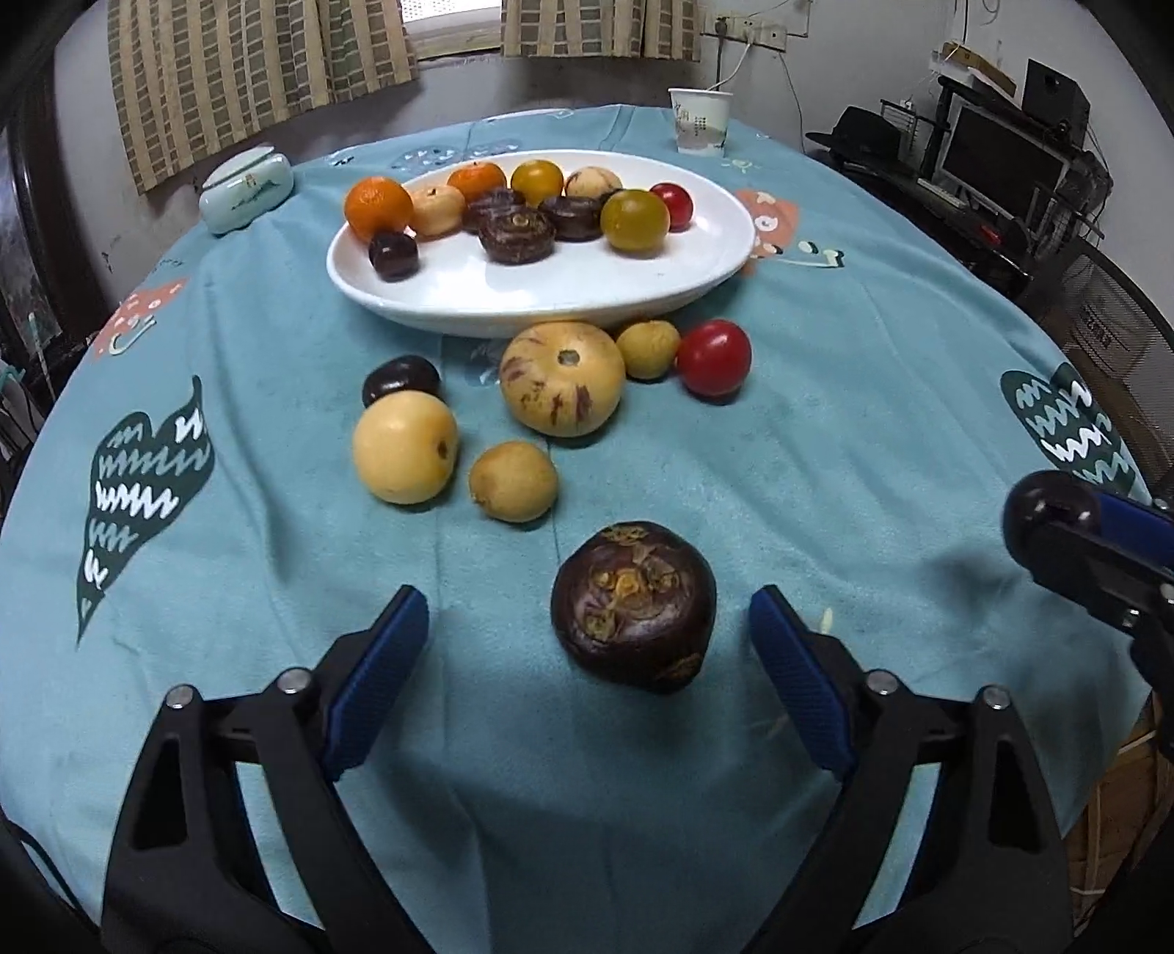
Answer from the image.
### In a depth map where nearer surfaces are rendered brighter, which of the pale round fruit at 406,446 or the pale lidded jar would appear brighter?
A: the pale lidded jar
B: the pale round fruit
B: the pale round fruit

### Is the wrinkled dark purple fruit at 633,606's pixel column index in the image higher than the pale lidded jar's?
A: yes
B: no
A: yes

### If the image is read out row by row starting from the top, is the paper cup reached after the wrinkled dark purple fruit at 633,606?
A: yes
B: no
B: no

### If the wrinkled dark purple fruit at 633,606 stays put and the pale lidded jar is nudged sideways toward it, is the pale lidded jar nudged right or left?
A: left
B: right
B: right

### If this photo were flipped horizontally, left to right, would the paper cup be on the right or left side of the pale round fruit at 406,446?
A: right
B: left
B: left

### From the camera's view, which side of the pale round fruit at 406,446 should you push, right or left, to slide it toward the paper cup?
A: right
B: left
B: left

